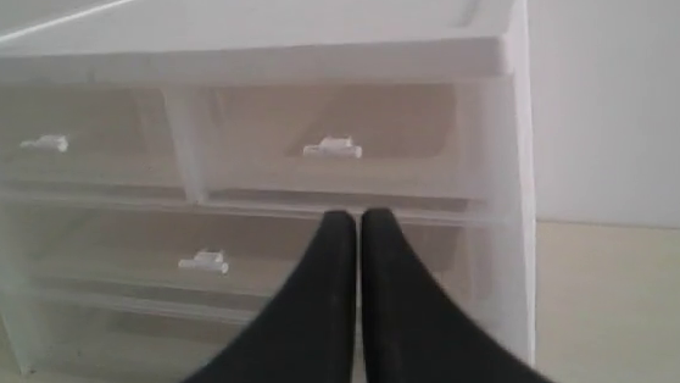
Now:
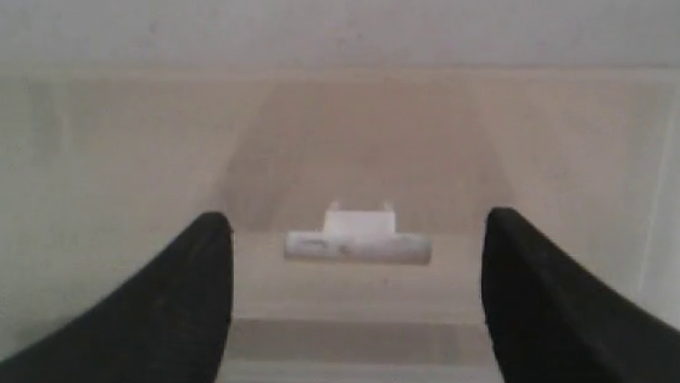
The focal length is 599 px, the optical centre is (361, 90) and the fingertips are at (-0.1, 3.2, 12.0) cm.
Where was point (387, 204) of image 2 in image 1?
[348, 134]
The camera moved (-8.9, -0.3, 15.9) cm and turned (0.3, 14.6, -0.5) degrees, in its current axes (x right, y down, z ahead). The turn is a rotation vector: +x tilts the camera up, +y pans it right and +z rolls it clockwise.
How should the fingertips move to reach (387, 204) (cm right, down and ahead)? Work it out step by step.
In image 1: (348, 134)
Lens distortion: small
With the camera's turn undone = (348, 134) rotated by (-0.3, -14.6, 0.5) degrees = (191, 138)
Disparity in x = 191 - 387 = -196 px
Pixels from centre = 191 - 361 = -170 px
Depth = (focal length · move right - pixels from centre · move ahead) / disparity = (599 · (-8.9) - (-170) · 15.9) / (-196) = (-5331.1 - (-2703)) / (-196) = -2628.1 / (-196) = 13.4 cm
Right of the camera = (x - centre x) · depth / focal length = (387 - 361) · 13.4 / 599 = 0.6 cm
Down from the camera = (y - centre y) · depth / focal length = (204 - 90) · 13.4 / 599 = 2.6 cm
Offset = (right, down, depth) - fingertips = (0.6, 2.6, 13.4) - (-0.1, 3.2, 12.0) = (0.7, -0.6, 1.4) cm
Between the fingers? no
